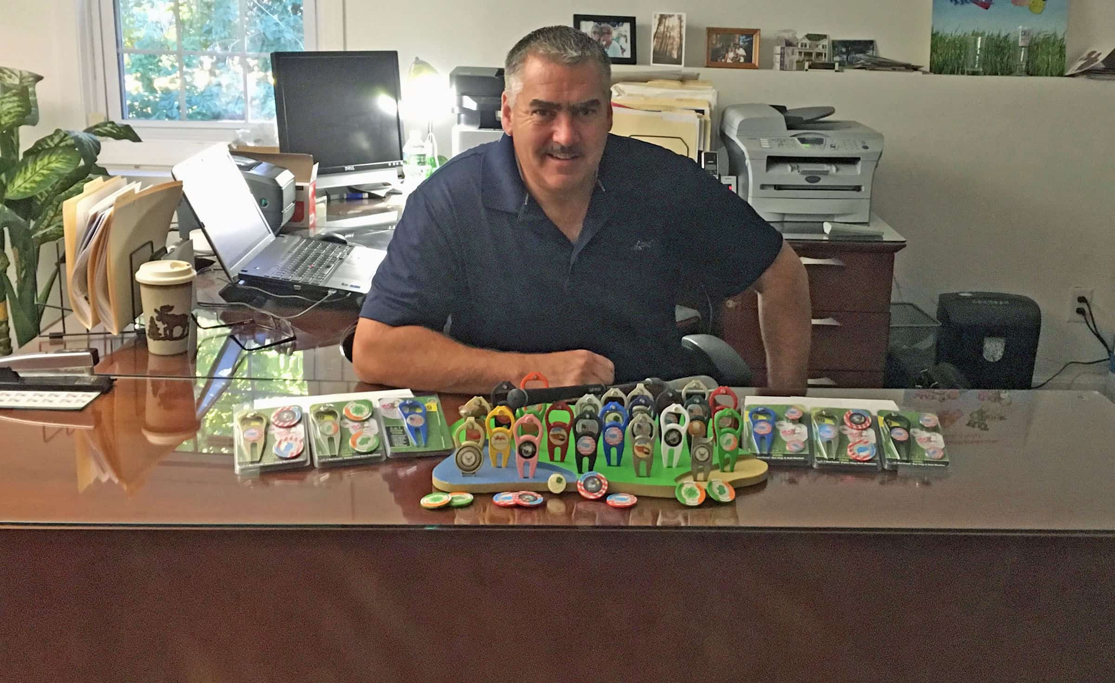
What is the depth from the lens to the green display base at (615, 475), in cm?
125.3
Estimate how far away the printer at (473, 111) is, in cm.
325.0
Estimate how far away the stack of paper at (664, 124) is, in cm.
321.7
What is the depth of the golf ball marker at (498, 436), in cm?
127.1
